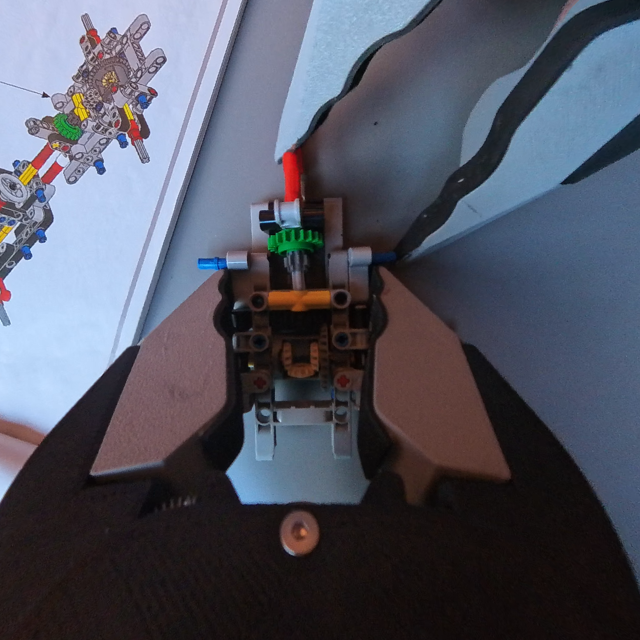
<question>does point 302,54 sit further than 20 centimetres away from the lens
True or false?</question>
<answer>false</answer>
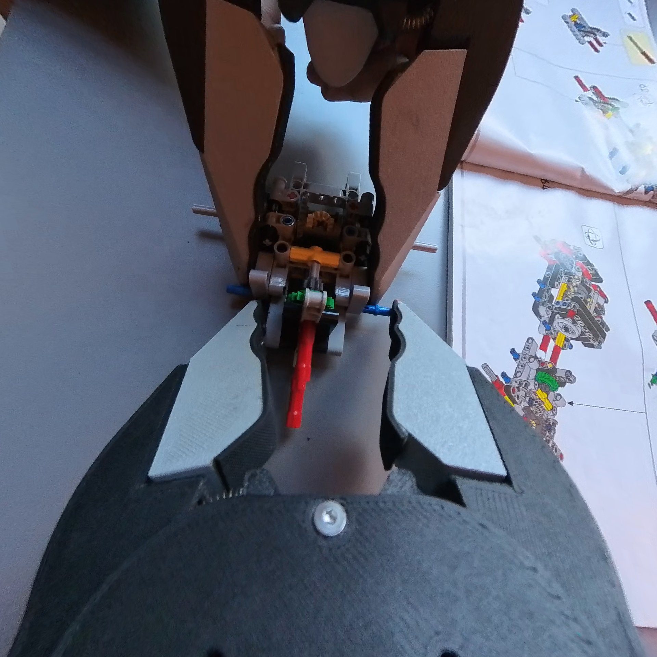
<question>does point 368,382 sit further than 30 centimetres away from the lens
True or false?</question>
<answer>false</answer>
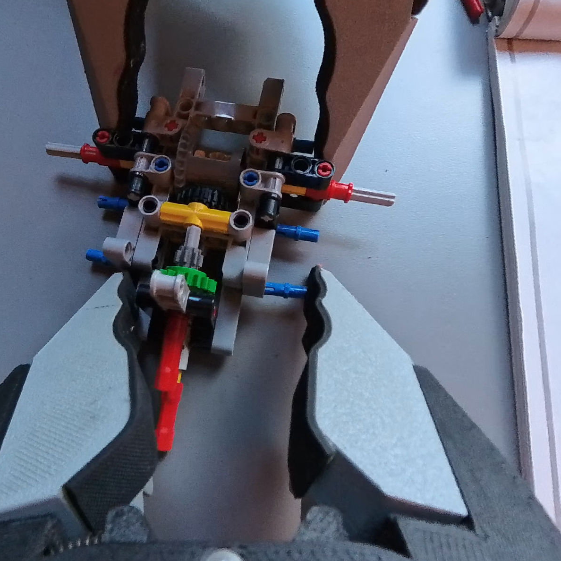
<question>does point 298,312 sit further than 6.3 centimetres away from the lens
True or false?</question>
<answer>true</answer>
